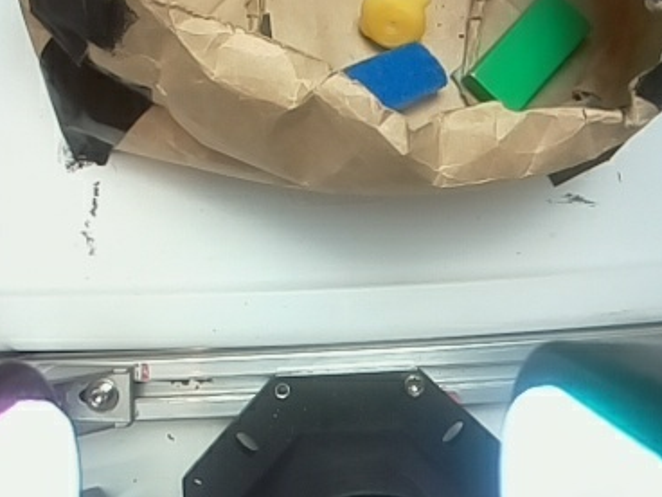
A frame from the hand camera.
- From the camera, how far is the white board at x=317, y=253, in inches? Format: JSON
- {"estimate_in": 11.9}
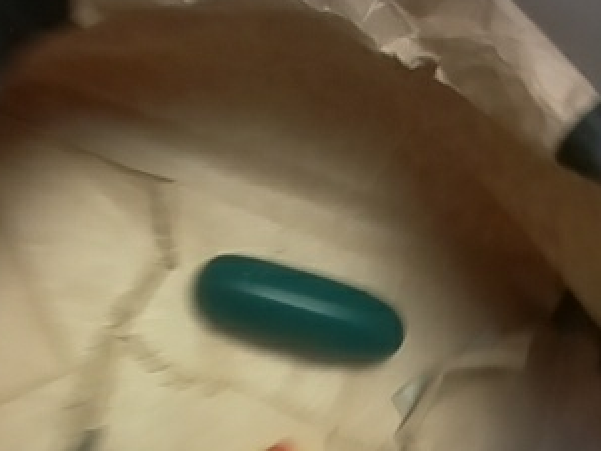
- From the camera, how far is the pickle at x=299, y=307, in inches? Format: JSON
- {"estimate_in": 8.8}
